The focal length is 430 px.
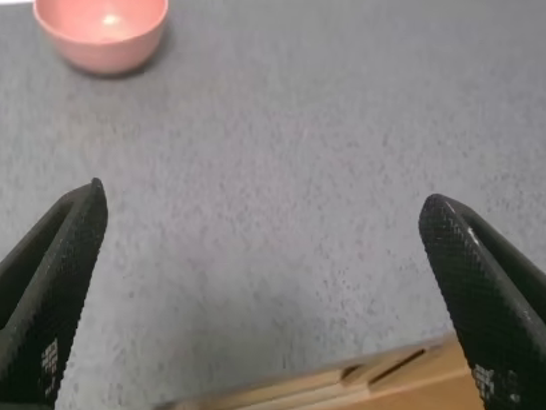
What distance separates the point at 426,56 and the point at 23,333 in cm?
65.2

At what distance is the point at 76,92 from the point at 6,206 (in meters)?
0.165

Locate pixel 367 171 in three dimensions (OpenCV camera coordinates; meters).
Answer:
(0.102, -0.036, 0.489)

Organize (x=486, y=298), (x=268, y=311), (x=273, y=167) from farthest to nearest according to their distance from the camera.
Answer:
(x=273, y=167) > (x=268, y=311) > (x=486, y=298)

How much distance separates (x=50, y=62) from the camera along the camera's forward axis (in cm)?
50.9

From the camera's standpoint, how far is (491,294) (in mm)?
91

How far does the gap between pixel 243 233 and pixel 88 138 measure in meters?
0.200

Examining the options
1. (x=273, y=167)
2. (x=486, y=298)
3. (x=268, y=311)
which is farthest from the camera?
(x=273, y=167)

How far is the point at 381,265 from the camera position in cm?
42.4

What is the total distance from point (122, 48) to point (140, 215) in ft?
0.611

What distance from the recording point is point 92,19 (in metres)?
0.524

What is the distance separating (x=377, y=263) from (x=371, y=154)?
140 mm

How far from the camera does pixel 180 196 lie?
16.92 inches

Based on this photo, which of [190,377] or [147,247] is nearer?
[190,377]

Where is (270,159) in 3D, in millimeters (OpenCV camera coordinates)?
(-4, -49, 477)

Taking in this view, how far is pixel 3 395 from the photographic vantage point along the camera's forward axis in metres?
0.060

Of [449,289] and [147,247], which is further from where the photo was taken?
[147,247]

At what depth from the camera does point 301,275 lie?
0.403 m

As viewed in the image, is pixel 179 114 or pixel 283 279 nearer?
pixel 283 279

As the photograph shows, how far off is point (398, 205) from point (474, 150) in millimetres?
138

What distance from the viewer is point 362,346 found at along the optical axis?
37.5cm

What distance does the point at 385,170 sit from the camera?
0.494 m

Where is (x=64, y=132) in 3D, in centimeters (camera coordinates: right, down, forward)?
(-22.6, -7.8, 45.1)
